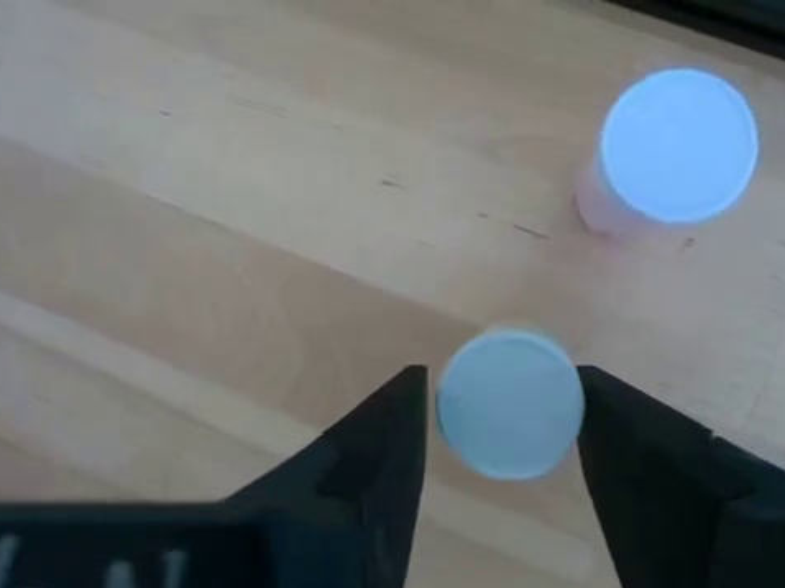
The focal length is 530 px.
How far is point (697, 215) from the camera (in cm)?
9.1
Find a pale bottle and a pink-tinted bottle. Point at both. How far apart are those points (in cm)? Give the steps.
Pale bottle: pixel (508, 403), depth ≈ 9.6 cm
Pink-tinted bottle: pixel (670, 151), depth ≈ 9.1 cm
Difference in the image plane ≈ 5.2 cm
Depth difference = 9.6 − 9.1 = 0.5 cm
Total distance = √(difference in the image plane² + depth difference²) = √(5.2² + 0.5²) = 5.2 cm
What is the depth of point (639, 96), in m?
0.091
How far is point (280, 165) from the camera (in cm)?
16.3
